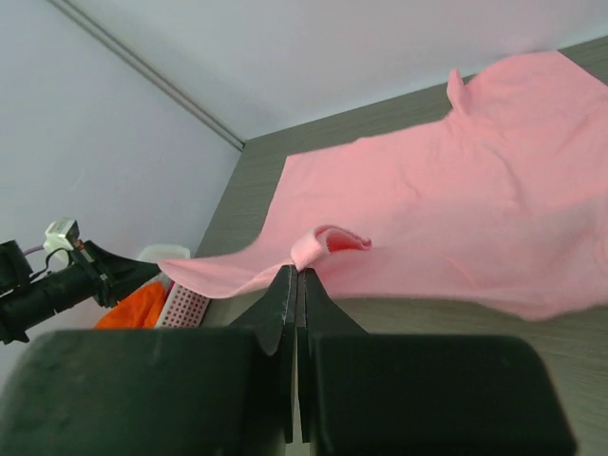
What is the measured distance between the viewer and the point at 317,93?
0.788m

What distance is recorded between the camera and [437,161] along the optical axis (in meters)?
0.539

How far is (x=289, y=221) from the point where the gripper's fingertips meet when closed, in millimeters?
567

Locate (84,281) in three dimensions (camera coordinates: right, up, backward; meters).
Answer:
(-0.324, -0.079, -0.540)

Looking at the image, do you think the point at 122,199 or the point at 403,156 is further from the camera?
the point at 122,199

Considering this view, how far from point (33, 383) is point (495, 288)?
16.07 inches

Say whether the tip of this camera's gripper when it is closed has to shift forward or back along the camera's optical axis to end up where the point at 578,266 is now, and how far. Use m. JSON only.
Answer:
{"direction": "forward", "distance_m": 0.196}

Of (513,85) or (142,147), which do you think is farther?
(142,147)

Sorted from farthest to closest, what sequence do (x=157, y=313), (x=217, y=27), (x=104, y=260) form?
1. (x=157, y=313)
2. (x=217, y=27)
3. (x=104, y=260)

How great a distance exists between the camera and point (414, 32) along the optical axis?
0.581 metres

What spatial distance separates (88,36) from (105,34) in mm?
36

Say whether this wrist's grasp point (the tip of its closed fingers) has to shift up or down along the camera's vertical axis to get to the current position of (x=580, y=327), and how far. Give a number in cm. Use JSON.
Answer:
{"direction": "down", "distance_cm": 7.7}

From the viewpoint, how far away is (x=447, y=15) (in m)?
0.538

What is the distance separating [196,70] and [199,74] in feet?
0.043

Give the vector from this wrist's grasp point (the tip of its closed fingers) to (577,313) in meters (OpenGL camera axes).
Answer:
(0.266, -0.066, -0.207)

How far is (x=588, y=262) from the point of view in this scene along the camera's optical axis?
1.127 feet

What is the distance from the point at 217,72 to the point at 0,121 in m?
0.431

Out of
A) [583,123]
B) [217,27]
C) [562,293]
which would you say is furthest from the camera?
[217,27]

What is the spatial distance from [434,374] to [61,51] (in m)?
0.986

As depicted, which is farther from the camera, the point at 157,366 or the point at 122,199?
the point at 122,199

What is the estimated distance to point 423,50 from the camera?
1.992ft

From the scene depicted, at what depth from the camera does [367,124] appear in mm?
712

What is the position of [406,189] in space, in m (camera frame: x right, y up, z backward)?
(0.149, 0.056, -0.550)

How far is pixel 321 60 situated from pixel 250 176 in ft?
1.115

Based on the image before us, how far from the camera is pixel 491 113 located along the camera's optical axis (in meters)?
0.513

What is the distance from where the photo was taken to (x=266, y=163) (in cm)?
90.4

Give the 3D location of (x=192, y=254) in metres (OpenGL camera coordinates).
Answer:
(-0.289, -0.068, -0.950)
